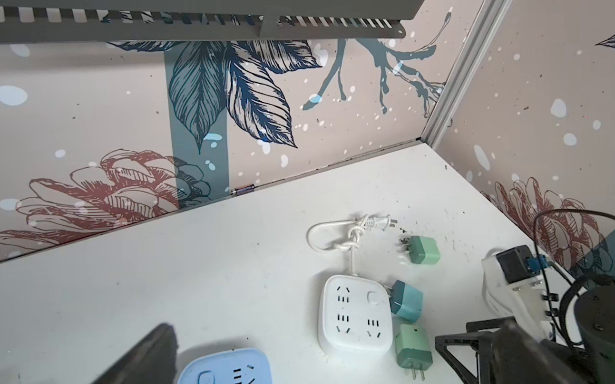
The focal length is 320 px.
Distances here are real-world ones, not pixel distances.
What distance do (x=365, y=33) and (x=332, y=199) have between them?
1.128 feet

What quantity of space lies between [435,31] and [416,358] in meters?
0.570

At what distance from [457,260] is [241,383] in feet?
1.355

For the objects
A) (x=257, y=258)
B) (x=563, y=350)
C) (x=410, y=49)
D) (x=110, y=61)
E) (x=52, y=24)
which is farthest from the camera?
(x=410, y=49)

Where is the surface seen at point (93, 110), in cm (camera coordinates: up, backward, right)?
(9.7, -41.4, -26.4)

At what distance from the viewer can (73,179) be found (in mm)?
458

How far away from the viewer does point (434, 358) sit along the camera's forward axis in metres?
0.463

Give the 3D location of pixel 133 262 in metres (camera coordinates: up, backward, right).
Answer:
(-0.087, -0.483, -0.239)

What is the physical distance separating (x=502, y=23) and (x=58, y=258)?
2.902 feet

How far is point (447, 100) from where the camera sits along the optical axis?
0.790 metres

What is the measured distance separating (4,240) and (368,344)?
489 millimetres

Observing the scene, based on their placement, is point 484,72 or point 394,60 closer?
point 394,60

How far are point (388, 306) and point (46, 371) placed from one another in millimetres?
399

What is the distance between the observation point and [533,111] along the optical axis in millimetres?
631

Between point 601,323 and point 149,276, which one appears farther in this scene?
point 149,276

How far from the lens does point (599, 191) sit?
1.876 feet

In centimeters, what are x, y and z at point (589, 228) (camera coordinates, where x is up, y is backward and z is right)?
(-6.9, -61.1, 57.0)

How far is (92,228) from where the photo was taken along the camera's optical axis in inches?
20.40

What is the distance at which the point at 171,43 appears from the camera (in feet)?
1.337

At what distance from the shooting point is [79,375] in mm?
388

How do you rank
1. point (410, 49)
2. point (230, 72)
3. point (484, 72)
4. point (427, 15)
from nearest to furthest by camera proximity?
point (230, 72) < point (427, 15) < point (410, 49) < point (484, 72)

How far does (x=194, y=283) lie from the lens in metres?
0.476

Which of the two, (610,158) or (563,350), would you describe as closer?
(563,350)
